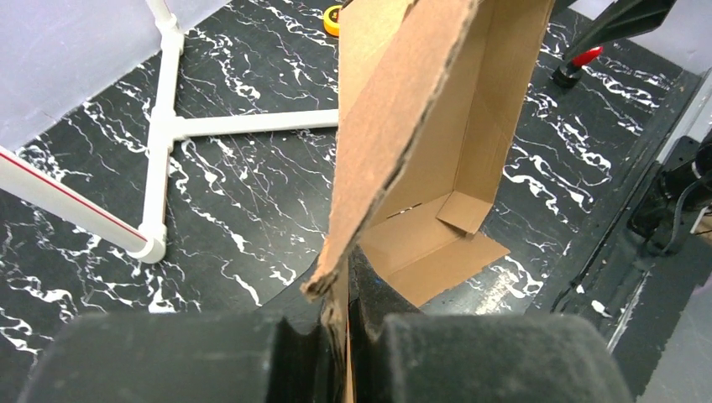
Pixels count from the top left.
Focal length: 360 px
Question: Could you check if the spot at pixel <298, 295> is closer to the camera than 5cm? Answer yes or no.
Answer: No

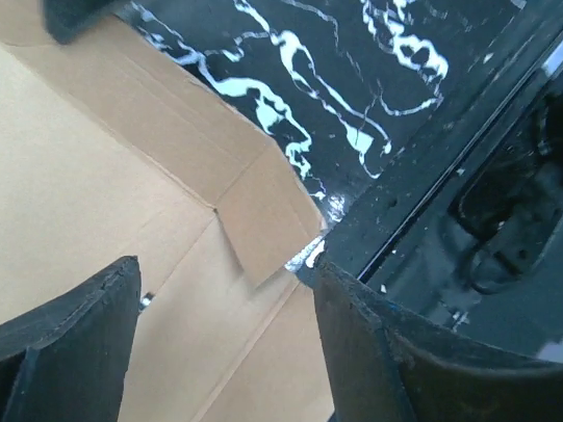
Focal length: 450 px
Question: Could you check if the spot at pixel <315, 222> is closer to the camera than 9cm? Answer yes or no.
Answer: No

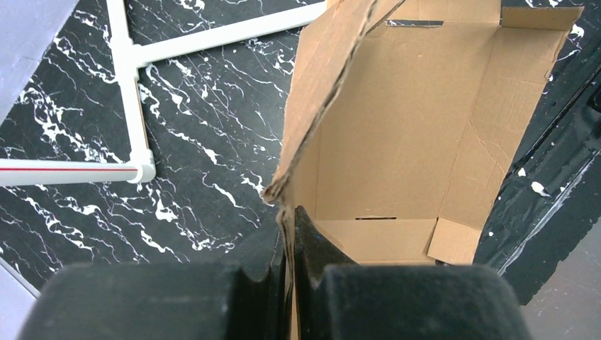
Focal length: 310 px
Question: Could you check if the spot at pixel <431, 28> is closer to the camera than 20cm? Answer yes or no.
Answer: No

